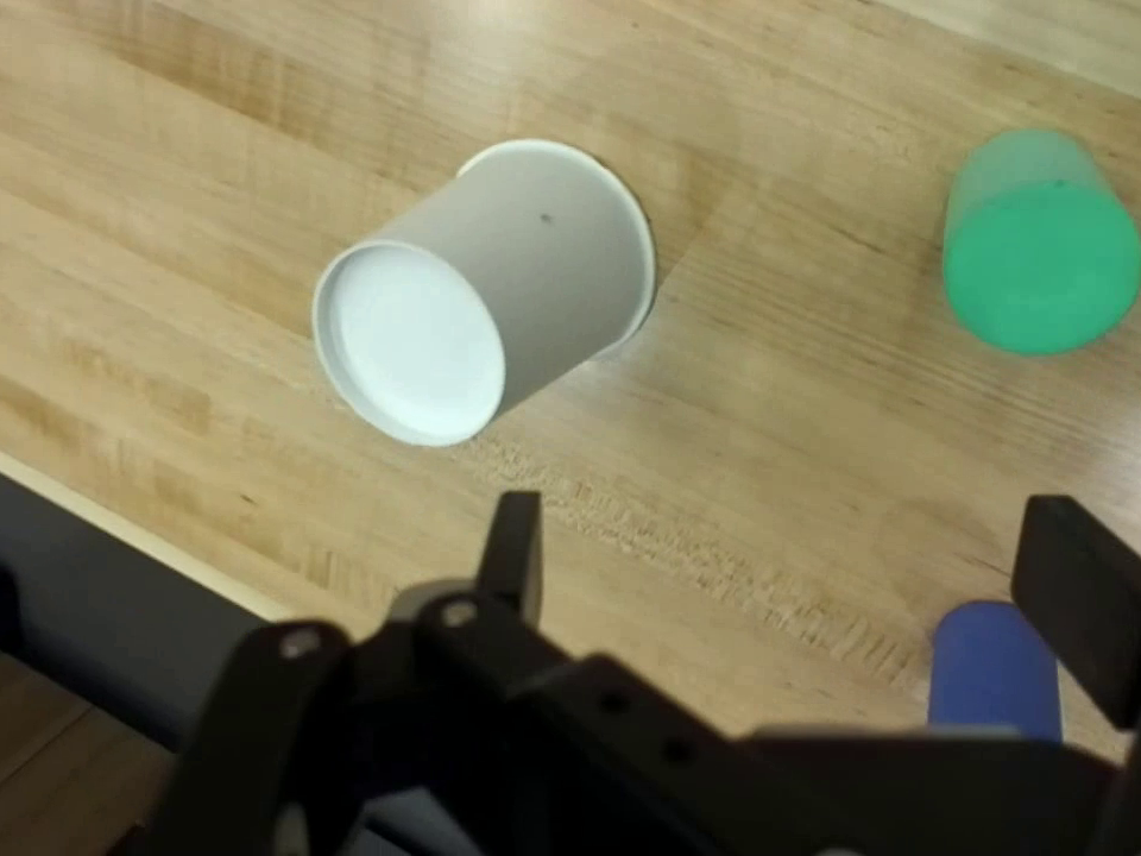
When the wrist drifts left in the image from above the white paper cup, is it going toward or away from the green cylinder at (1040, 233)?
away from

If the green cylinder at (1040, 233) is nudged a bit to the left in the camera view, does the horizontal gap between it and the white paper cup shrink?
yes

